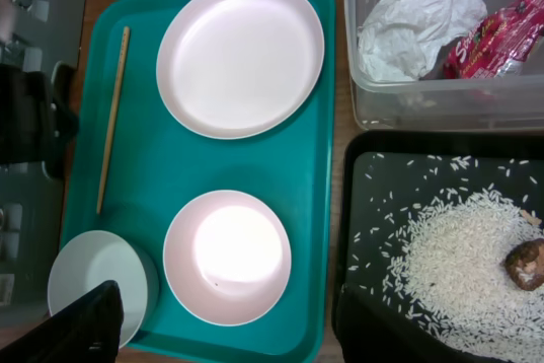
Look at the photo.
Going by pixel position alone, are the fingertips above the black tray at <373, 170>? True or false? False.
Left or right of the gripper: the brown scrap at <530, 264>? right
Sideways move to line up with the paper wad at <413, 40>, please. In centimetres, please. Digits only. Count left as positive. -15.9
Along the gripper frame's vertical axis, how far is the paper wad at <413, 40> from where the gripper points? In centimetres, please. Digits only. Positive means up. 6.3
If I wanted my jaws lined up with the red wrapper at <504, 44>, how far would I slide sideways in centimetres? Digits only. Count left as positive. -23.7
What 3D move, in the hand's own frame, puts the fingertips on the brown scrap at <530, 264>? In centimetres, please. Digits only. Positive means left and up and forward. -23.1, -9.2, 13.1
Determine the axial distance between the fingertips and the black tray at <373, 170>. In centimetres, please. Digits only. 21.8
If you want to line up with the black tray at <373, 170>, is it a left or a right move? right
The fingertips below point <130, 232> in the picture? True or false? True.
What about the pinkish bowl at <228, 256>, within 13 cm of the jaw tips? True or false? False.
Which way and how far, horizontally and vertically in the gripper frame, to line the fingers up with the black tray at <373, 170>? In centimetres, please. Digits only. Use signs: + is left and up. -13.7, -5.2
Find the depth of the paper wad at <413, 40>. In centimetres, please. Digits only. 28.1
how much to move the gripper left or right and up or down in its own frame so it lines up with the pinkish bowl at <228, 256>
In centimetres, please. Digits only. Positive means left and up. 0.1, -13.8
